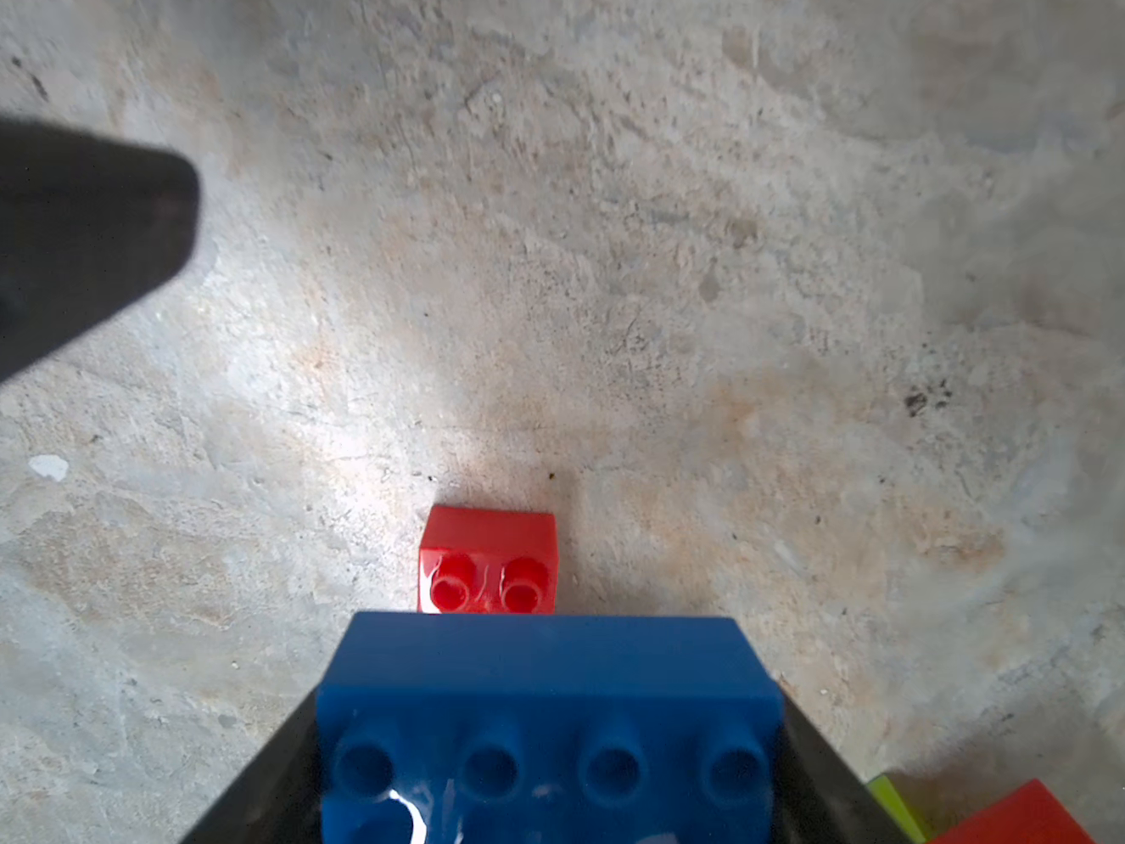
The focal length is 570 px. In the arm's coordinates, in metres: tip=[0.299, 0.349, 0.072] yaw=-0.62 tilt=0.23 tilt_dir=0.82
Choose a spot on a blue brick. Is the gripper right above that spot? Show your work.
Blue brick: at (527, 736)
Spot straight below the gripper: (538, 703)
Offset right in the image ~ -0.003 m
Offset up in the image ~ 0.014 m, ignoring height (the point only appears below the landing spot because of the viewpoint)
Image right, in the arm's axes = (cos(yaw), sin(yaw)) = (cos(-0.62), sin(-0.62)) = (0.814, -0.581)
Image up, in the arm's axes = (-sin(yaw), cos(yaw)) = (0.581, 0.814)
Move = offset right * image right + offset up * image up = -0.003 * (0.814, -0.581) + 0.014 * (0.581, 0.814) = (0.006, 0.013) m
Target = tip + move = (0.299, 0.349) + (0.006, 0.013) = (0.305, 0.362) m
Distance to move = sqrt(0.006**2 + 0.013**2) = 0.014 m
Lined up (within 0.02 m)? 0.014 < 0.02, so yes
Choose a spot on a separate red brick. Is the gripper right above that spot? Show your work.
Separate red brick: at (487, 555)
Spot straight below the gripper: (538, 703)
Offset right in the image ~ -0.012 m
Offset up in the image ~ 0.003 m
Image right, in the arm's axes = (cos(yaw), sin(yaw)) = (cos(-0.62), sin(-0.62)) = (0.814, -0.581)
Image up, in the arm's axes = (-sin(yaw), cos(yaw)) = (0.581, 0.814)
Move = offset right * image right + offset up * image up = -0.012 * (0.814, -0.581) + 0.003 * (0.581, 0.814) = (-0.008, 0.009) m
Target = tip + move = (0.299, 0.349) + (-0.008, 0.009) = (0.291, 0.358) m
Distance to move = sqrt((-0.008)**2 + 0.009**2) = 0.012 m
Lined up (within 0.02 m)? 0.012 < 0.02, so yes
